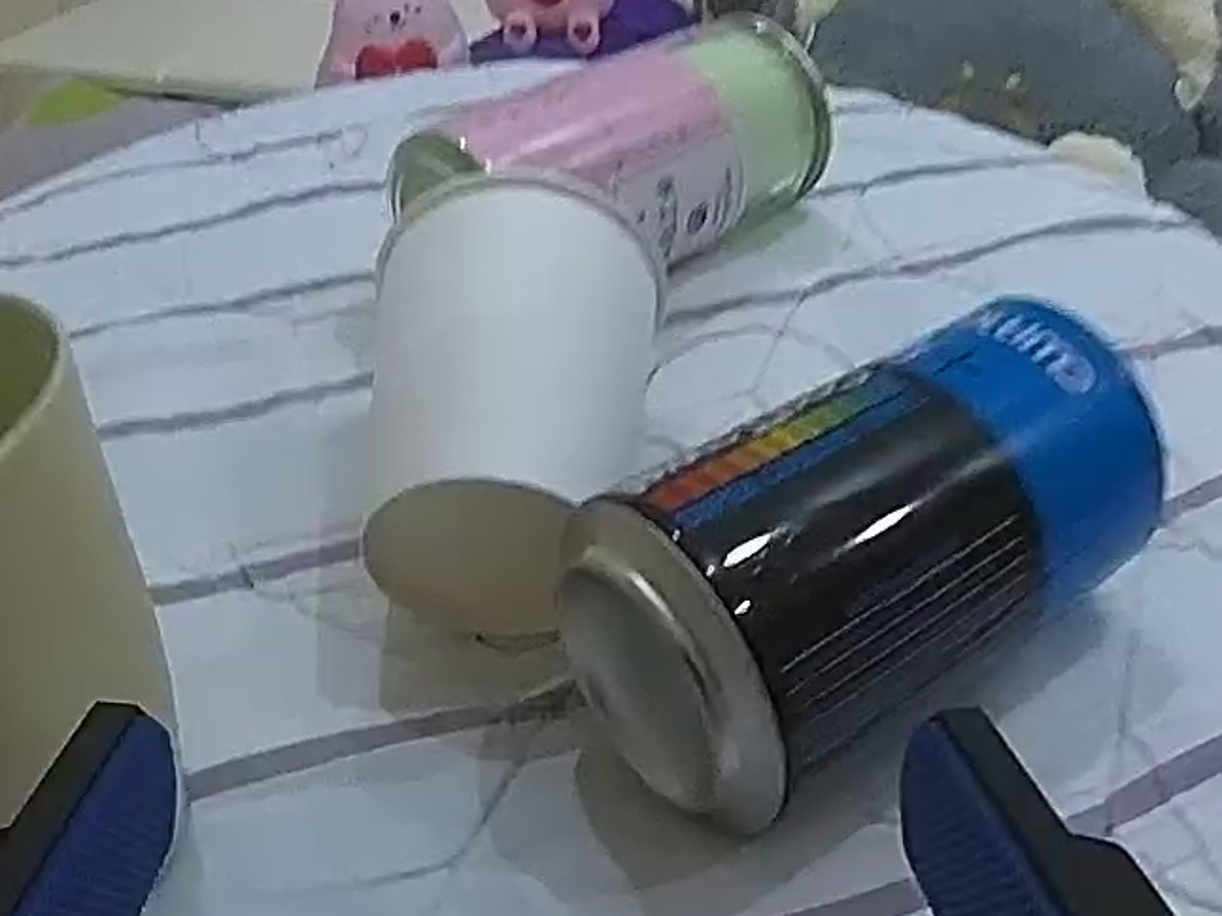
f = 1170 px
Input: What width must the gripper clear to close on the white paper cup at (516, 293)? In cm, please. Just the number.
Output: 5.5
Input: Please tell me how long the white paper cup at (516, 293) is. In cm, please. Just the number.
Output: 10.4
Input: Depth to the white paper cup at (516, 293), please. In cm, please. Just the number.
Output: 24.4
